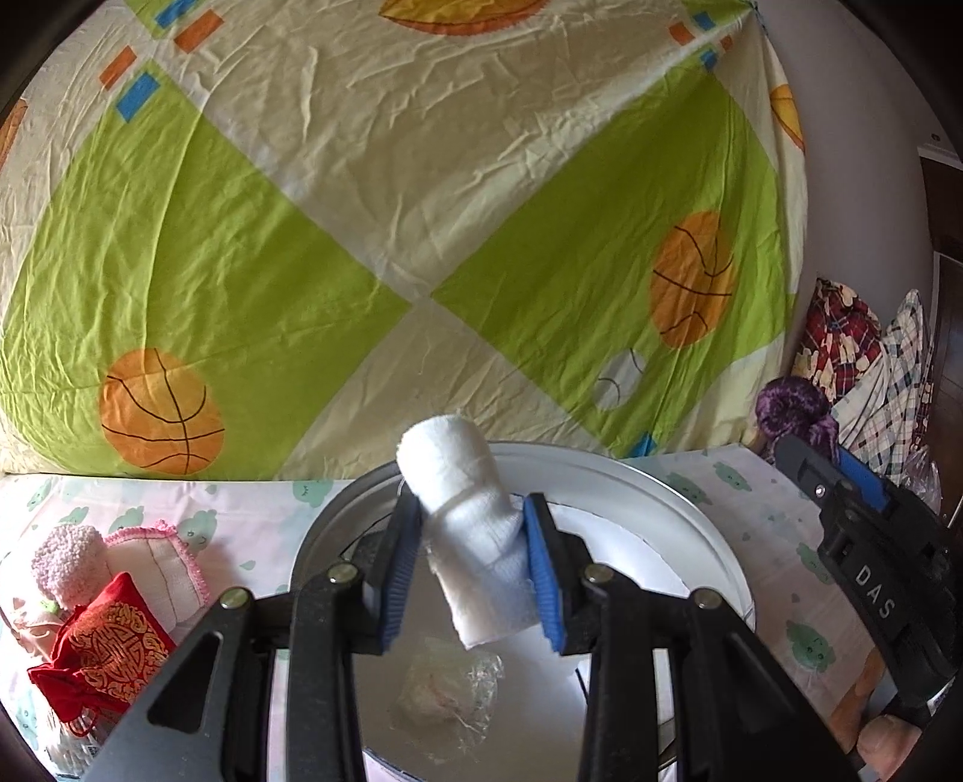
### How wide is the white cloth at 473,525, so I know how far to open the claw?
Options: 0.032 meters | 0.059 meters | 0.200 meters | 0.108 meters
0.032 meters

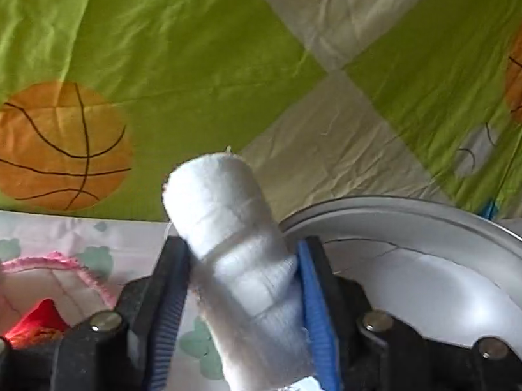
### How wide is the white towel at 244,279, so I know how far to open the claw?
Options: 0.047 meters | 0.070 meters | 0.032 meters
0.032 meters

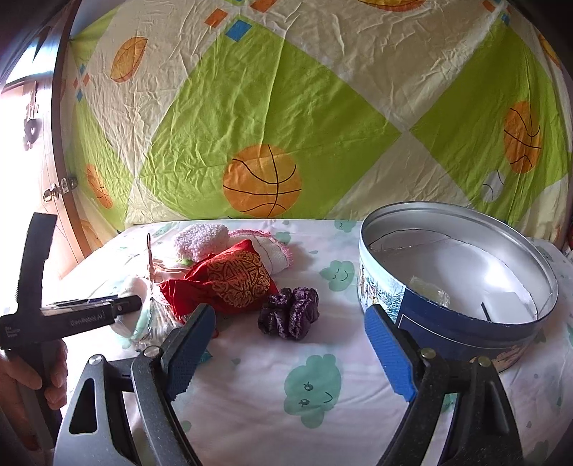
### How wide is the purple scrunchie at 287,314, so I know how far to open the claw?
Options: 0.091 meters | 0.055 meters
0.055 meters

